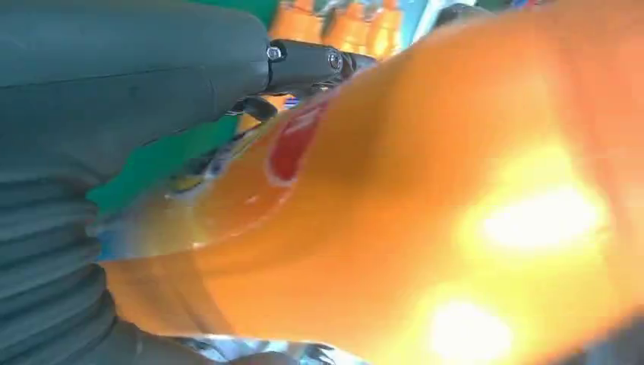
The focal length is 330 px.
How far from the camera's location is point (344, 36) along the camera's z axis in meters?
0.399
